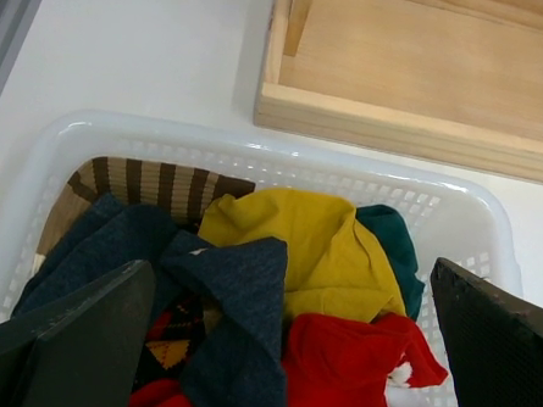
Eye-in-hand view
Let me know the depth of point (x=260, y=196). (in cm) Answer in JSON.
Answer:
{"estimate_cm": 35.1}
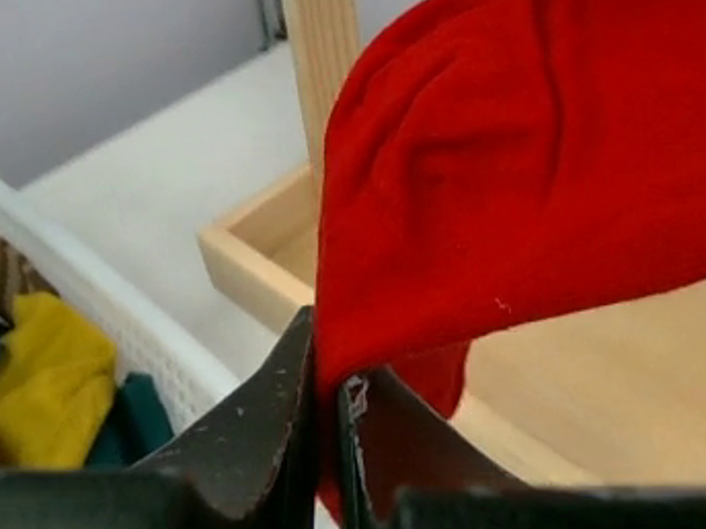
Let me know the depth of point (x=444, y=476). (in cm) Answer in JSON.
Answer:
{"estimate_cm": 7.9}
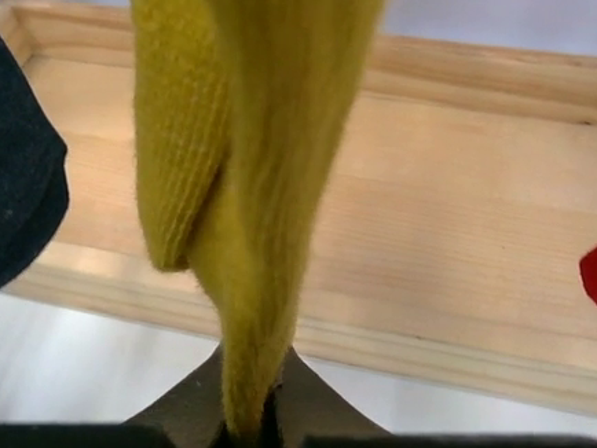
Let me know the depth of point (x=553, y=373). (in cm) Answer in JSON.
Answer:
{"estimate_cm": 25.5}
